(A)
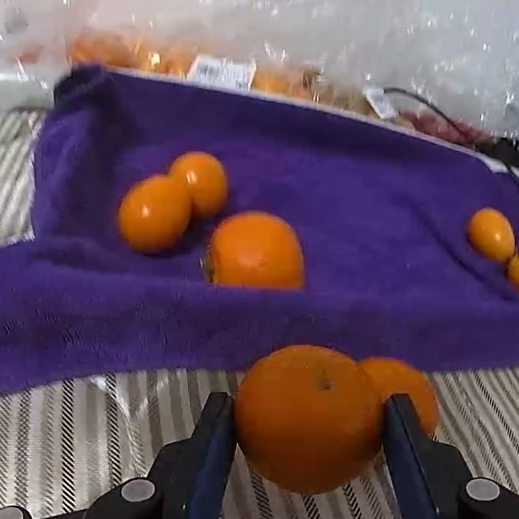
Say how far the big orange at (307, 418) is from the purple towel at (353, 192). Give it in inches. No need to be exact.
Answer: 9
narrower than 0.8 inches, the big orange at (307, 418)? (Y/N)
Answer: N
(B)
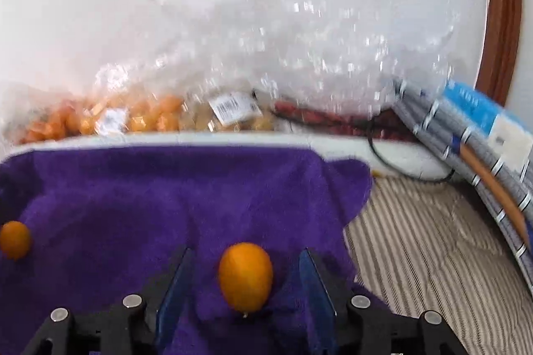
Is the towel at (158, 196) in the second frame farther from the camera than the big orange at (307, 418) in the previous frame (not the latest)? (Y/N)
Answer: Y
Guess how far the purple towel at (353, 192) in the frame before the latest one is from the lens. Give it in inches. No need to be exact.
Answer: 12
